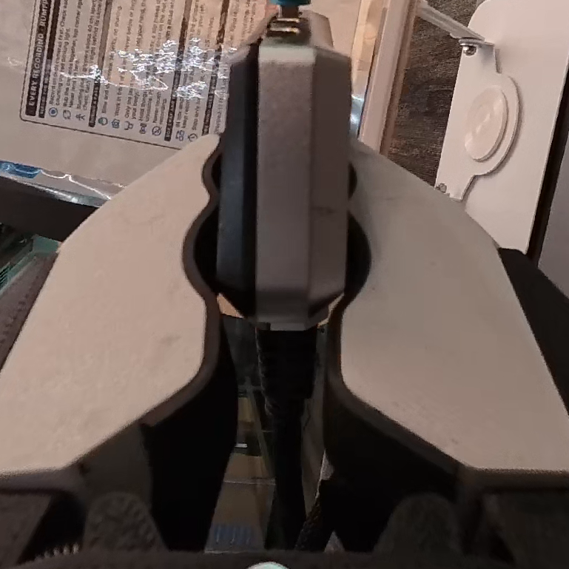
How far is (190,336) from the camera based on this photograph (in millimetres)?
81

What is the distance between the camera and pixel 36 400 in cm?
7.4

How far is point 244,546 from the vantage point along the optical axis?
12.379 feet

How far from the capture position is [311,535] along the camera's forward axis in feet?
0.405

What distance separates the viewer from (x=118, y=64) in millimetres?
403
